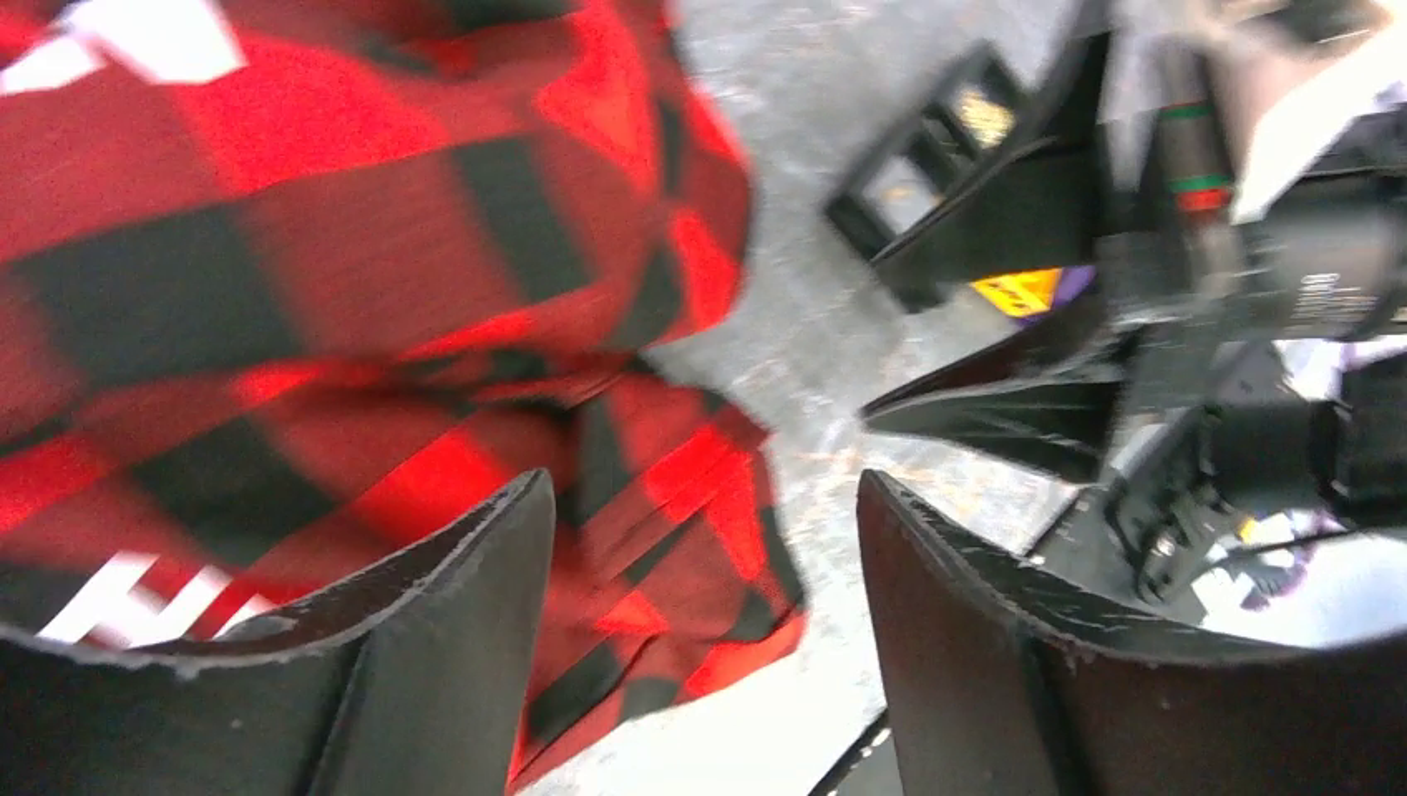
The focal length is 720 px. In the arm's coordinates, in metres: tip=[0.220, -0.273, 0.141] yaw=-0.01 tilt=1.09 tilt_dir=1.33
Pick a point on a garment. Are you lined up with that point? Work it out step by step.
Garment: at (359, 241)
Where the gripper would land if lowered straight down: (608, 498)
Offset right in the picture ≈ -0.068 m
Offset up in the picture ≈ 0.044 m
Picture right, in the arm's axes = (cos(yaw), sin(yaw)) = (cos(-0.01), sin(-0.01)) = (1.000, -0.010)
Picture up, in the arm's axes = (-sin(yaw), cos(yaw)) = (0.010, 1.000)
Move = offset right · picture right + offset up · picture up = -0.068 · (1.000, -0.010) + 0.044 · (0.010, 1.000) = (-0.068, 0.045) m
Goal = tip + move = (0.220, -0.273) + (-0.068, 0.045) = (0.152, -0.228) m
Length of the move = √((-0.068)² + 0.045²) = 0.082 m
Lined up (within 0.02 m)? 0.082 ≥ 0.02, so no
